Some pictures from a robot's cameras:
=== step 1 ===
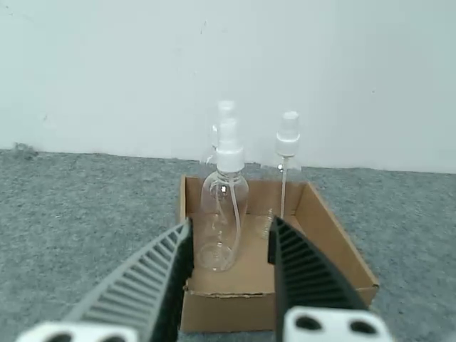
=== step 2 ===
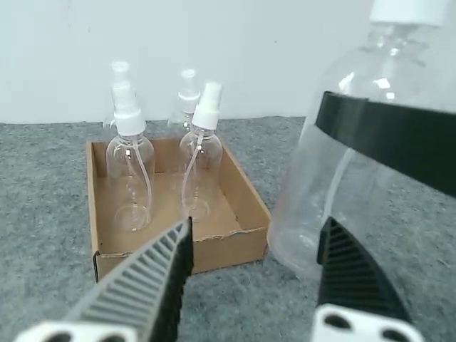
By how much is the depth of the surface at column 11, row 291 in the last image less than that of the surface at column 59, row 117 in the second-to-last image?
23.6 centimetres
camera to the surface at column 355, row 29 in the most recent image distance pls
approx. 57.9 centimetres
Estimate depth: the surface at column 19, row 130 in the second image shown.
approx. 48.7 centimetres
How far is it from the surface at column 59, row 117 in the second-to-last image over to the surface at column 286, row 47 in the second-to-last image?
approx. 37.6 centimetres
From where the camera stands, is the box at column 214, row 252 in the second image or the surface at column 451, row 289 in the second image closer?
the box at column 214, row 252 in the second image
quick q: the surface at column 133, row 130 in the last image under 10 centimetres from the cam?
no
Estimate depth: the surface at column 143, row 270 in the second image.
approx. 9.6 centimetres
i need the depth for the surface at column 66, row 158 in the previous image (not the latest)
approx. 50.1 centimetres
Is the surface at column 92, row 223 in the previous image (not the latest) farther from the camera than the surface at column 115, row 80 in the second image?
yes
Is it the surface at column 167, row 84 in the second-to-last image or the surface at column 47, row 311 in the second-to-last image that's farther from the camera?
the surface at column 167, row 84 in the second-to-last image
